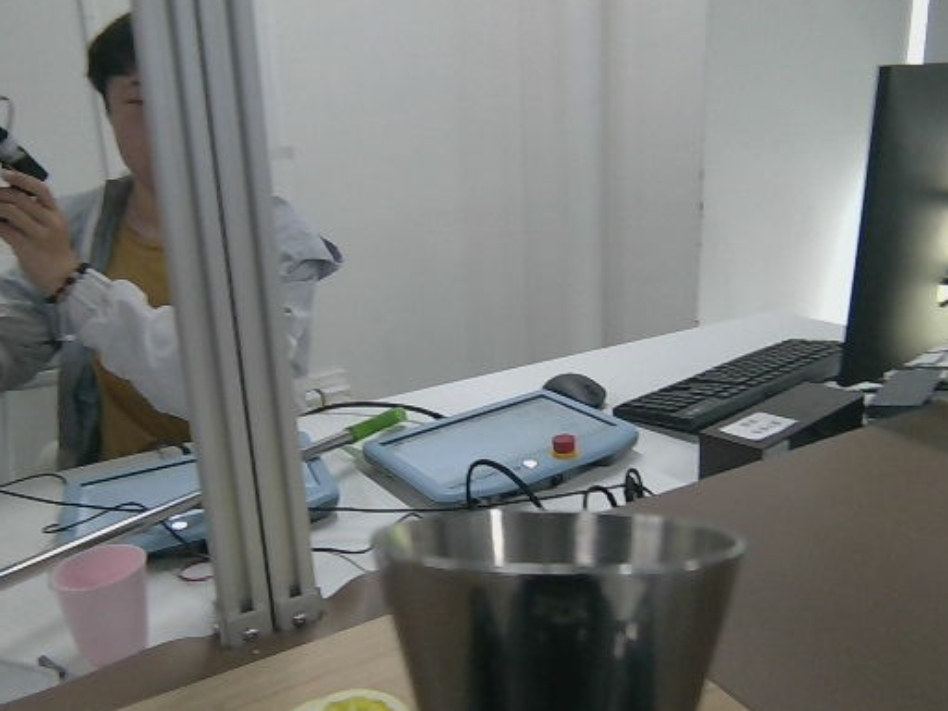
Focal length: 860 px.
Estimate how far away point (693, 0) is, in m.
2.204
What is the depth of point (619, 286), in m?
2.661
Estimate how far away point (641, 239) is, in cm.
254.1
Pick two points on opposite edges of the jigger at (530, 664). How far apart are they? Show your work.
Physical size ≈ 7.6 cm
Endpoints: (406, 664), (710, 664)
Apparent size = 710 − 406 = 304 px
